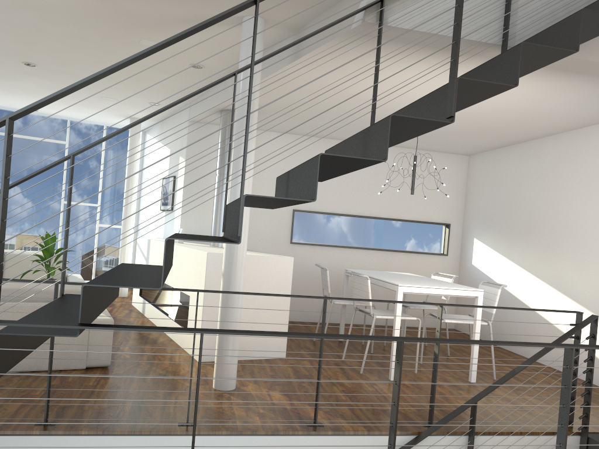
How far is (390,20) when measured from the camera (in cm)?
279

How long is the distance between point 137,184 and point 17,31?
409cm

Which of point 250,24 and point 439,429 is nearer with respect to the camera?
point 439,429

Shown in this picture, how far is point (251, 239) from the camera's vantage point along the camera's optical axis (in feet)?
19.8

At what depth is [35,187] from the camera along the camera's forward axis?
7355 mm

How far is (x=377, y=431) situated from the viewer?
2845mm

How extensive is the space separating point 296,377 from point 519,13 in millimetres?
2746

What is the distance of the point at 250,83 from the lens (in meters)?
1.74

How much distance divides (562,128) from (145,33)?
146 inches

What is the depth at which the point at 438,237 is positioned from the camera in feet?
21.7

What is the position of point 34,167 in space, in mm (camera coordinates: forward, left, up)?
(7336, 3745, 999)

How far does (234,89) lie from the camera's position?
8.47ft

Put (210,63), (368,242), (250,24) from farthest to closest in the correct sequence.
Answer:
(368,242) → (210,63) → (250,24)

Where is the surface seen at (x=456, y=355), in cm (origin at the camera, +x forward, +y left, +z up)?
(497, -151, -113)

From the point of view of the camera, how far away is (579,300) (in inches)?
178

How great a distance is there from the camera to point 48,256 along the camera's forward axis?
4603 mm

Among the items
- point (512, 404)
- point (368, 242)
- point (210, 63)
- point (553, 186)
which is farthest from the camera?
point (368, 242)

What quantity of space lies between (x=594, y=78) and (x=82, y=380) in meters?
3.80

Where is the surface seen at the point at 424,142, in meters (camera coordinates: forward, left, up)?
(5.92, -1.43, 1.09)

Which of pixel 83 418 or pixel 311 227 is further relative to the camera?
pixel 311 227

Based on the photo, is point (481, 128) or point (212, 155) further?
point (212, 155)

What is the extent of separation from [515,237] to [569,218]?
0.80 metres

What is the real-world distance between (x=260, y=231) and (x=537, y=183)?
3.00 meters
